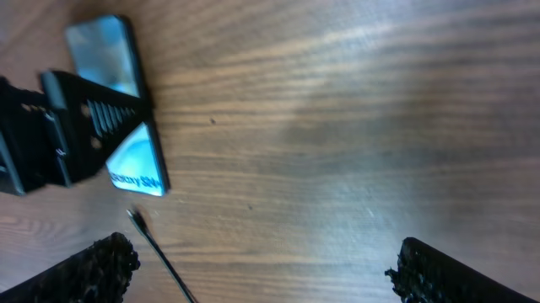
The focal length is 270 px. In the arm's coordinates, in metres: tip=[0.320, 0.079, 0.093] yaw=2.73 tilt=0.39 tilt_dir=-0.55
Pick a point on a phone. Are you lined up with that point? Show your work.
Phone: at (99, 38)
Spot straight below the gripper: (327, 150)
Offset right in the picture ≈ -0.190 m
Offset up in the picture ≈ 0.071 m
Picture right, in the arm's axes = (cos(yaw), sin(yaw)) = (cos(2.73), sin(2.73)) = (-0.916, 0.400)
Picture up, in the arm's axes = (-sin(yaw), cos(yaw)) = (-0.400, -0.916)
Move = offset right × picture right + offset up × picture up = -0.190 × (-0.916, 0.400) + 0.071 × (-0.400, -0.916) = (0.146, -0.141) m
New position = tip + move = (0.320, 0.079) + (0.146, -0.141) = (0.466, -0.062) m
Distance to move = √(0.146² + (-0.141)²) = 0.203 m
Lined up (within 0.02 m)? 0.203 ≥ 0.02, so no
